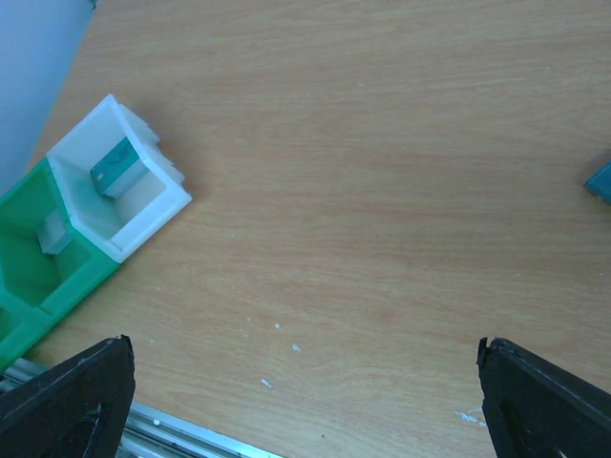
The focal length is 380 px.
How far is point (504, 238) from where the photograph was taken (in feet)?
1.070

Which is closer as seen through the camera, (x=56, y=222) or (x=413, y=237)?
(x=413, y=237)

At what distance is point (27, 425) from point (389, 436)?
1.023 feet

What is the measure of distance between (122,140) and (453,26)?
0.447 meters

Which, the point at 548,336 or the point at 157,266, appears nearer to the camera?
the point at 548,336

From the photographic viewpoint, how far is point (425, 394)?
0.311m

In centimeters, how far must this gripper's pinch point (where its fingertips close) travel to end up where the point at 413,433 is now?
26.6

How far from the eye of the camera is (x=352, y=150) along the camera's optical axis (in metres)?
0.411

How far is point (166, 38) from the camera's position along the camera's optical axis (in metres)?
0.609

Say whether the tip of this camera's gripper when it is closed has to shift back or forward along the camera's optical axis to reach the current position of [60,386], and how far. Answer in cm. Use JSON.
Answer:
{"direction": "back", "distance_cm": 2.7}

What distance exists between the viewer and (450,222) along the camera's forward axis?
348 millimetres

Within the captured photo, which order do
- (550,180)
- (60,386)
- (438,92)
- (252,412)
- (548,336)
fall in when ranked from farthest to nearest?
(438,92) > (252,412) > (550,180) > (548,336) > (60,386)

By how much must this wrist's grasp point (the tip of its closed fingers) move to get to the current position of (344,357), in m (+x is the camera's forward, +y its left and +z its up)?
(0.250, -0.038, -0.087)

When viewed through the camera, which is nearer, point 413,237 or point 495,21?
point 413,237

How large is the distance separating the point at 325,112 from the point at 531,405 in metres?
0.406

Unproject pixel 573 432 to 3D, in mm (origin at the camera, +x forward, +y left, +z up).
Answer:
(62, -45, -35)

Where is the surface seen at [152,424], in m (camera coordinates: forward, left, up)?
(0.401, 0.162, -0.213)

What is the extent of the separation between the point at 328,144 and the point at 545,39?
239 millimetres

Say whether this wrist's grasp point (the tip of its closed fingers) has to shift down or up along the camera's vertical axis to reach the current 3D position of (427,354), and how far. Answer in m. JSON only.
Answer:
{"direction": "down", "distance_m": 0.076}

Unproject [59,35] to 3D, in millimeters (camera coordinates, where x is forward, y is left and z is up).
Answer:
(741, 485, 381)

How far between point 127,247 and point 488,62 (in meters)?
0.450

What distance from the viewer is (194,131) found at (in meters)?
0.514

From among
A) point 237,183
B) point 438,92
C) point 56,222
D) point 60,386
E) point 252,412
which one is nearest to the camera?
point 60,386

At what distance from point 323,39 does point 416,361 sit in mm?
396

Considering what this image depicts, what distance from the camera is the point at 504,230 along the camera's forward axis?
328 mm

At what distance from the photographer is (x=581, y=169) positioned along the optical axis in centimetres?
32.0

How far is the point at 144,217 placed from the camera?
0.437m
